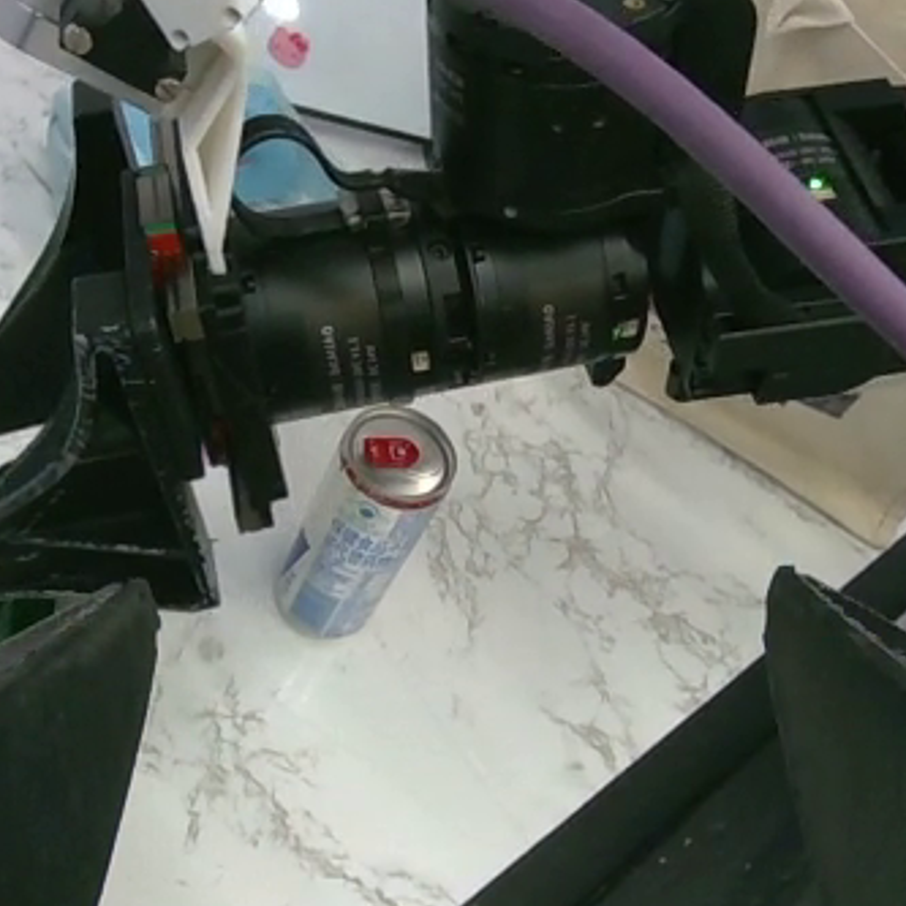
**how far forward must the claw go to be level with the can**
About 0.213 m.

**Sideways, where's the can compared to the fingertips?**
Maybe 0.029 m to the left.

